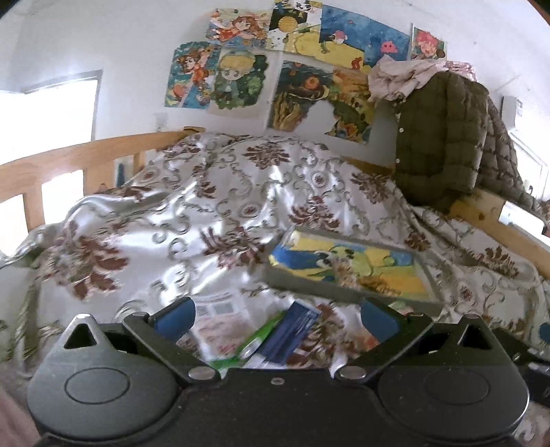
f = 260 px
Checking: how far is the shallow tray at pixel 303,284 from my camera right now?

Around 44.4 centimeters.

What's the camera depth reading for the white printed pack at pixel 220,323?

Around 32.3 centimeters.

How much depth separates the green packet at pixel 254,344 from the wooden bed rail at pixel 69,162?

Around 6.6 centimeters.

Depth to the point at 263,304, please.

Around 38.3 centimeters.

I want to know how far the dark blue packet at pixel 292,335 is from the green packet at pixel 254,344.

Around 5.5 centimeters.

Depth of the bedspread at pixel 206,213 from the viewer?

Around 59.4 centimeters.

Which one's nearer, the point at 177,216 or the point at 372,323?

The point at 372,323.

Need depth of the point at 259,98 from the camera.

Around 112.4 centimeters.

